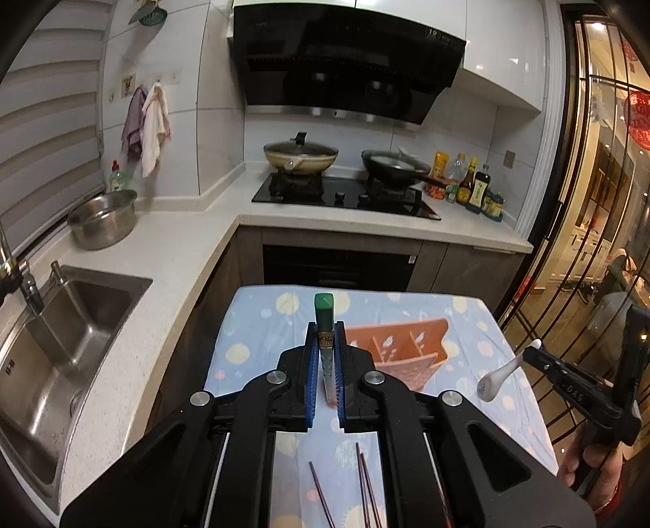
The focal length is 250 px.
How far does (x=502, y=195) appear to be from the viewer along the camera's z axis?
1128 mm

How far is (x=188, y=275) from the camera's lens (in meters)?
0.505

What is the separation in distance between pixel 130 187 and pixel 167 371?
74.0cm

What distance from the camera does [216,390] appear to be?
355 millimetres

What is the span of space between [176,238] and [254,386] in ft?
2.299

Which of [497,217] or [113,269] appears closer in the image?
[113,269]

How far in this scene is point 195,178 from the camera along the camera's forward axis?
722 millimetres

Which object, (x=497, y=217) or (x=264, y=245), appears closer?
(x=264, y=245)

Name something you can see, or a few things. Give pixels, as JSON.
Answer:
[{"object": "green chopstick", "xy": [324, 315]}, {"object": "sink", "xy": [61, 325]}]

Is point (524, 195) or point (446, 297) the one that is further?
point (524, 195)

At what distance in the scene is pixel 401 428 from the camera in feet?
0.170

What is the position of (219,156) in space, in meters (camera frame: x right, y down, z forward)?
(-0.427, -0.434, 0.879)

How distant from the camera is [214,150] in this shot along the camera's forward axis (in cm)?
81.9

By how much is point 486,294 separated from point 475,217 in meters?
0.393

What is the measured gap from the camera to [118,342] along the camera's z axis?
12.55 inches

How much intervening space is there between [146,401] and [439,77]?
4.303 ft

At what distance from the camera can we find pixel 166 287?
0.461 metres

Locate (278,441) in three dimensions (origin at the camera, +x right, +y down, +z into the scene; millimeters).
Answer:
(-71, 267, 302)
